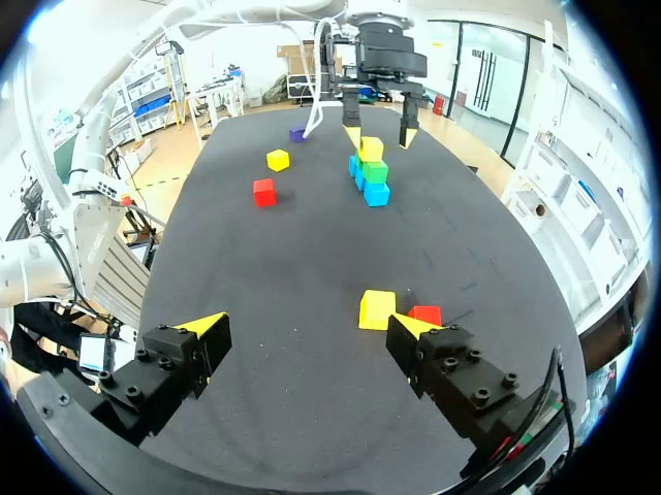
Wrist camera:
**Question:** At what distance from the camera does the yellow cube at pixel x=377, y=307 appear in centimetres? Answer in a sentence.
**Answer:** The yellow cube at pixel x=377, y=307 appears at a camera distance of 19.0 centimetres.

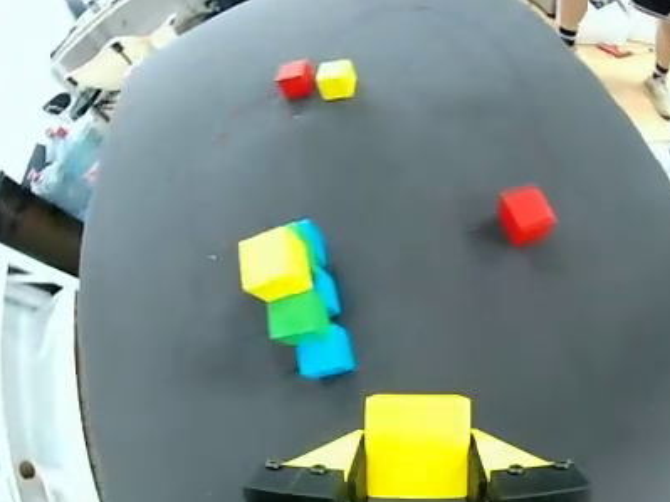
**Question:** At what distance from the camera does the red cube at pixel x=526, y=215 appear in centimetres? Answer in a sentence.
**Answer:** The red cube at pixel x=526, y=215 appears at a camera distance of 22.3 centimetres.

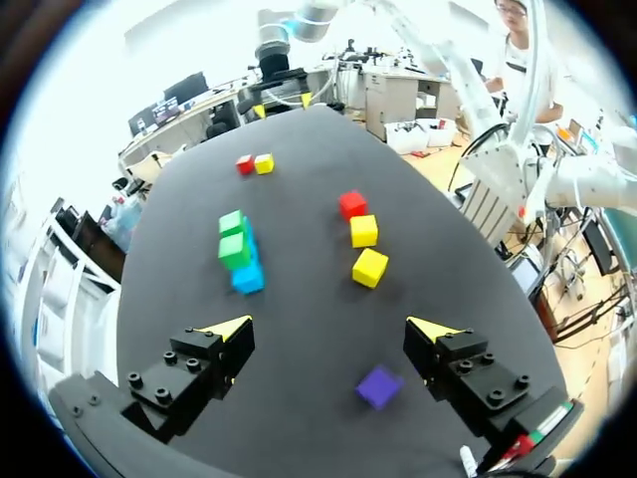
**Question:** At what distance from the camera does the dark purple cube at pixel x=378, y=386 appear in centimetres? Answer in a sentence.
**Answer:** The dark purple cube at pixel x=378, y=386 appears at a camera distance of 15.6 centimetres.

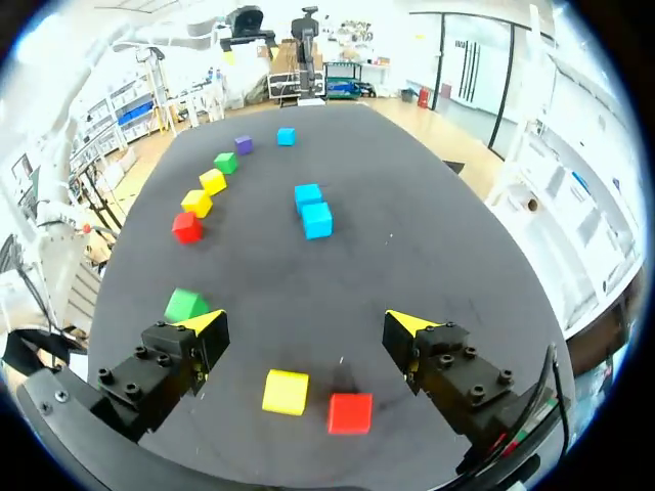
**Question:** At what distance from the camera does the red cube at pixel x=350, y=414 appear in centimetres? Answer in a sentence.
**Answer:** The red cube at pixel x=350, y=414 appears at a camera distance of 11.6 centimetres.

